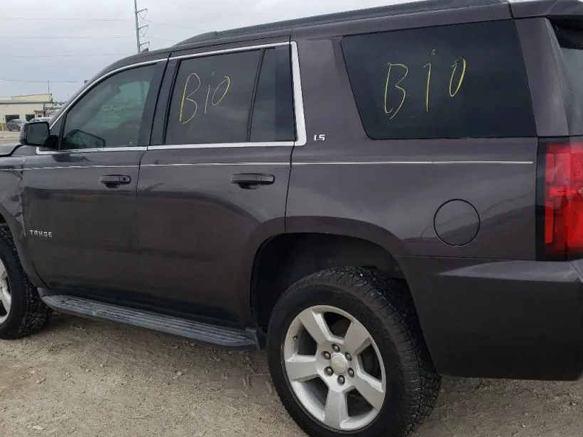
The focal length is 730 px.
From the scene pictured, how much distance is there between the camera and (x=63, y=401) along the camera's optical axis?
4.00 m

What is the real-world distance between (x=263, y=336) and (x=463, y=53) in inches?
65.9

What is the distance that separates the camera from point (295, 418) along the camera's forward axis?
3430mm

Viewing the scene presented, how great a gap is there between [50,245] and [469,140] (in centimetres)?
278

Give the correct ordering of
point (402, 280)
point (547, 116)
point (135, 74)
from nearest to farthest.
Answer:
1. point (547, 116)
2. point (402, 280)
3. point (135, 74)

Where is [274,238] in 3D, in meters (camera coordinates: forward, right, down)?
(3.46, -0.08, 0.09)

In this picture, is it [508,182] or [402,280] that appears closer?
[508,182]

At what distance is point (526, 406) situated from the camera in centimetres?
368

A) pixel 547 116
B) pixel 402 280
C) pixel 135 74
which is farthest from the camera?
pixel 135 74

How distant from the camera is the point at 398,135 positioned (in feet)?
10.1

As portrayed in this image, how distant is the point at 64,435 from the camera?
3.60 meters

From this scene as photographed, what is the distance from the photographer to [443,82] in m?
3.00

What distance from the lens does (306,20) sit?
12.0 ft

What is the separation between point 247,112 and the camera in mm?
3657

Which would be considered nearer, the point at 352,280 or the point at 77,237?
the point at 352,280

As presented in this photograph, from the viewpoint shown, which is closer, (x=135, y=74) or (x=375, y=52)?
(x=375, y=52)

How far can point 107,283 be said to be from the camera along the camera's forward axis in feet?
14.1

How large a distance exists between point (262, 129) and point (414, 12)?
0.90 m

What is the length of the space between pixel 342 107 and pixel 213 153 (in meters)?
0.76

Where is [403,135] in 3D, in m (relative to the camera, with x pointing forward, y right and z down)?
(3.05, 0.47, -0.35)

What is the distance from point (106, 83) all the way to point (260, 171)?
59.0 inches

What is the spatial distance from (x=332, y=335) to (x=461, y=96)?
117 centimetres

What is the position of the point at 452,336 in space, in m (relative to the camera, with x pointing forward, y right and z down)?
(2.89, 0.64, 0.47)
